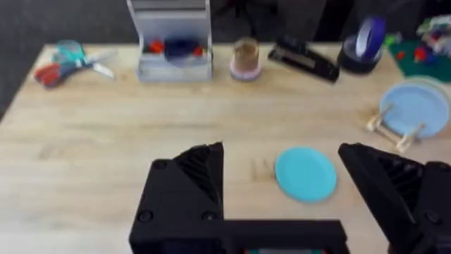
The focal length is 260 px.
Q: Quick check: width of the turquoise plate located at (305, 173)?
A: ~116 millimeters.
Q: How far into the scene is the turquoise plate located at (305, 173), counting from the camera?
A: ~495 millimeters.
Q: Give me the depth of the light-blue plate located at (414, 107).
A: ~490 millimeters.
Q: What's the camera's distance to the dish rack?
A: ~519 millimeters.
